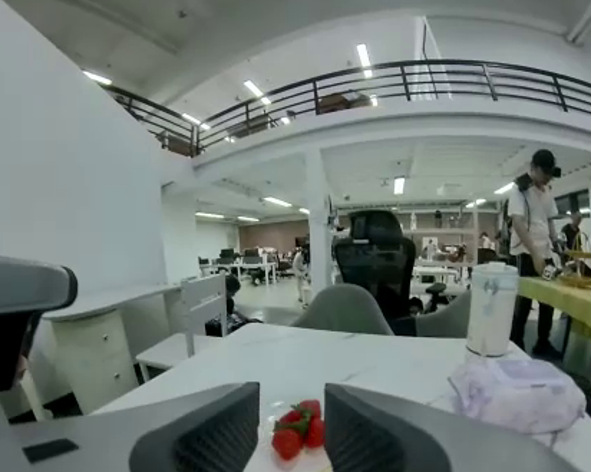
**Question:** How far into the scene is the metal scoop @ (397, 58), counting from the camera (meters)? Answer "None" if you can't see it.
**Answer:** None

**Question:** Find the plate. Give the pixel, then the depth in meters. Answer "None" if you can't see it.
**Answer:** (289, 469), 0.15 metres

